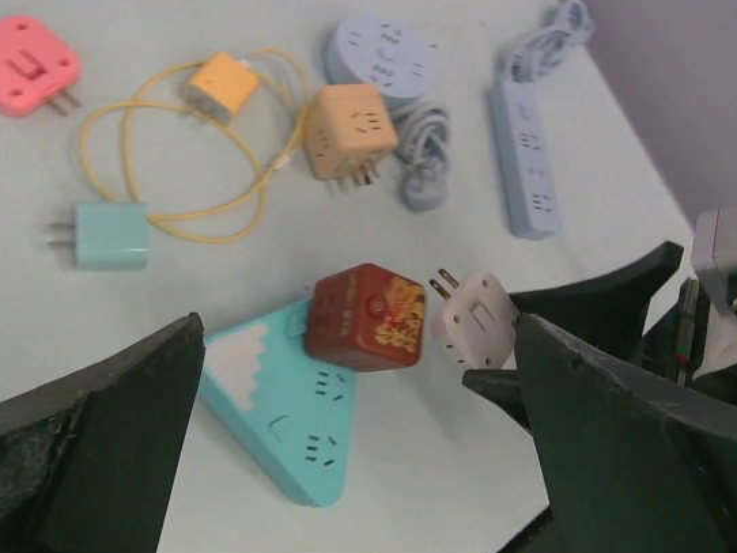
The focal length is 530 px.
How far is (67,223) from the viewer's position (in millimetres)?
347

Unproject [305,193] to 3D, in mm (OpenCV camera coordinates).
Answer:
(-52, -69, 437)

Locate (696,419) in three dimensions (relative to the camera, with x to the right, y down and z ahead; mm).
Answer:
(46, 20, 74)

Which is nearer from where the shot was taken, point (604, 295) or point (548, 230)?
point (604, 295)

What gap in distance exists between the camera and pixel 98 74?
1.270 ft

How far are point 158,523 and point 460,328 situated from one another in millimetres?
249

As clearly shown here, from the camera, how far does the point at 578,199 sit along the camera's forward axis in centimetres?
59.5

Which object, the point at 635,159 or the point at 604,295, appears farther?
the point at 635,159

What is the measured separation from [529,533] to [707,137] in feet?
1.838

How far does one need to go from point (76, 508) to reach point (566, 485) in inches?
3.66

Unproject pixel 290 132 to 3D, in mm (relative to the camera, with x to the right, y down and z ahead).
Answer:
(-67, -123, 448)

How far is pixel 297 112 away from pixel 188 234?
15.2cm

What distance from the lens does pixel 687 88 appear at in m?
0.686

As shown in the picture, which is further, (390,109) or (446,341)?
(390,109)

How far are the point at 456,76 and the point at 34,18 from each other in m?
0.388

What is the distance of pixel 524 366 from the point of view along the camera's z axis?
0.458 ft

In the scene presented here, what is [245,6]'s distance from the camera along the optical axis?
466mm

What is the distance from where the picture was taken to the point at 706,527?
0.219 ft

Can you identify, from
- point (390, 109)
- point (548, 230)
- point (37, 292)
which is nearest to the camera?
point (37, 292)

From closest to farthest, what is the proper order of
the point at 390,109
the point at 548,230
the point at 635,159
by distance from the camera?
the point at 390,109
the point at 548,230
the point at 635,159

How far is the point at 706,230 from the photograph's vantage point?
246mm

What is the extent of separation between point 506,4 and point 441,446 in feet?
1.754

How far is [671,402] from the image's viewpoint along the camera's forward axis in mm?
84
